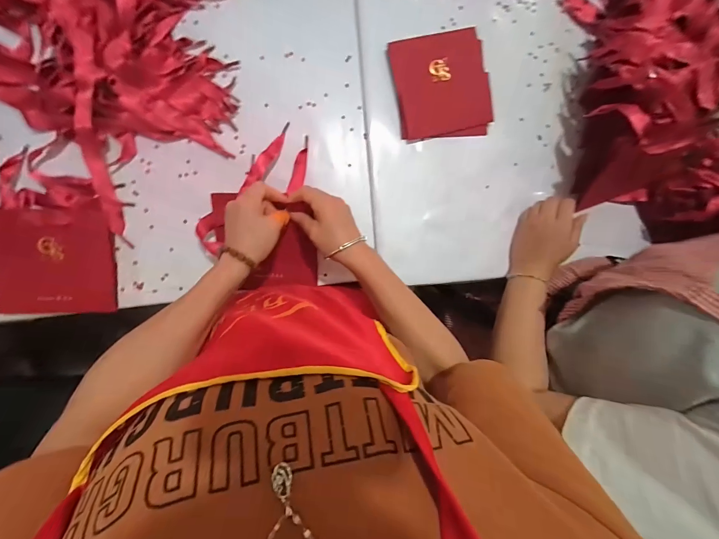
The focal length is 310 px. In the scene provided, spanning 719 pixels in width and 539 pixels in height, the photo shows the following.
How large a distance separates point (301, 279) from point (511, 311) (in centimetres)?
30.7

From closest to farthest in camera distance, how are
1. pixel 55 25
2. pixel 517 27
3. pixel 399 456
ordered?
1. pixel 399 456
2. pixel 55 25
3. pixel 517 27

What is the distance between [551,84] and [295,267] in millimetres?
505

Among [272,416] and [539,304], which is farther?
[539,304]

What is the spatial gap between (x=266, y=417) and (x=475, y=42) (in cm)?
56.1

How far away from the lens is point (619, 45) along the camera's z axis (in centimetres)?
40.9

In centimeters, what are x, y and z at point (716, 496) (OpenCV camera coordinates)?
(24.3, 15.4, 20.8)

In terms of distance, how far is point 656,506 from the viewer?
221 mm

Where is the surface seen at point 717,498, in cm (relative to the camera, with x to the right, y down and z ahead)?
(24.2, 15.4, 20.6)

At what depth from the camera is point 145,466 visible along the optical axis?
149 mm

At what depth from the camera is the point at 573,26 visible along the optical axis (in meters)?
0.487

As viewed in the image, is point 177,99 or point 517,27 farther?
point 517,27

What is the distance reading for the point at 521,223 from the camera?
0.488 m

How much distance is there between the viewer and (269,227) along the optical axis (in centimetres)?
35.2

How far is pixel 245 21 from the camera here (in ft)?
1.417

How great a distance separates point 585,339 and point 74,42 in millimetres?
707

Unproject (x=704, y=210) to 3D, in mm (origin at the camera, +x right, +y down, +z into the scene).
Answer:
(498, -85, 442)

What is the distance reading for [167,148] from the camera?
1.419ft

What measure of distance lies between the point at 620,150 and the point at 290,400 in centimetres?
51.0

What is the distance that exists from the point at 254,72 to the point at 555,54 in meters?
0.472

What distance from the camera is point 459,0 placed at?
18.18 inches

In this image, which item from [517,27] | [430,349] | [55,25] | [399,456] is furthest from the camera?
[517,27]

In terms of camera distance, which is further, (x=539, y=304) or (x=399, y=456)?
(x=539, y=304)
